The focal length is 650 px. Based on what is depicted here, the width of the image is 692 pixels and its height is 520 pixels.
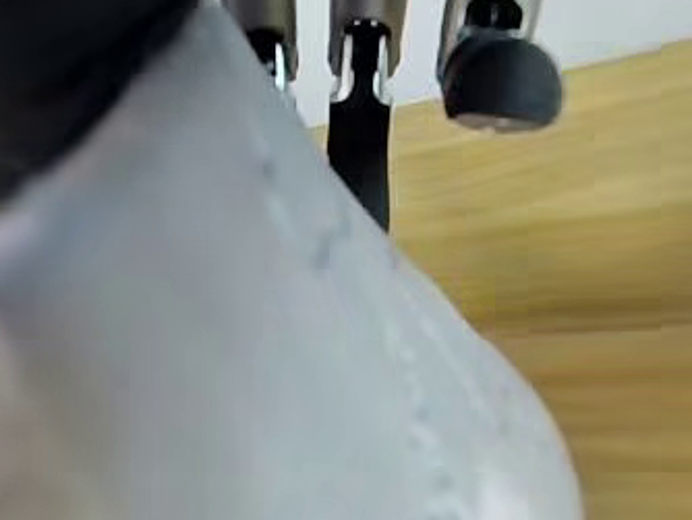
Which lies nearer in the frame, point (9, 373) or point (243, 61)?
point (9, 373)

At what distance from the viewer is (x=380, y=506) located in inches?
3.33

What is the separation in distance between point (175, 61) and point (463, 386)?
0.068m

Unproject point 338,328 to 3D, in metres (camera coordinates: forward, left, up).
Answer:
(0.084, 0.001, -0.009)

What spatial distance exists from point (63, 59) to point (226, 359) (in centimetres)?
3.4

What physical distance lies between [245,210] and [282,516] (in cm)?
3.2

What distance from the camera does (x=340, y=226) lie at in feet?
0.292

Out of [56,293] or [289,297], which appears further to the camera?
[289,297]

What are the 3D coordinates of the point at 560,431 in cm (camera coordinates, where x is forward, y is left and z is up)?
(15.1, -4.4, -3.6)

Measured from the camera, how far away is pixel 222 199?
0.070 metres

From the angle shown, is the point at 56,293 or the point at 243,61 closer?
the point at 56,293

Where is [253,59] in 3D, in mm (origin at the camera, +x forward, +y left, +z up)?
(81, 11, 26)

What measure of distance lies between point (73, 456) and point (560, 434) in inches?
4.52

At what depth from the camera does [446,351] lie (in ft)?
0.351

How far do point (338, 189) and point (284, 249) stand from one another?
18 mm

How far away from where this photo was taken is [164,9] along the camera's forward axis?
61mm

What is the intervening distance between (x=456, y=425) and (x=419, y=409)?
10 mm

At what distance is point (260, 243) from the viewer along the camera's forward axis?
0.074 metres

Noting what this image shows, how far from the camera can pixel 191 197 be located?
0.066 metres

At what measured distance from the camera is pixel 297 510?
0.072 metres

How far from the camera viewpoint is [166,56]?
6.5 cm
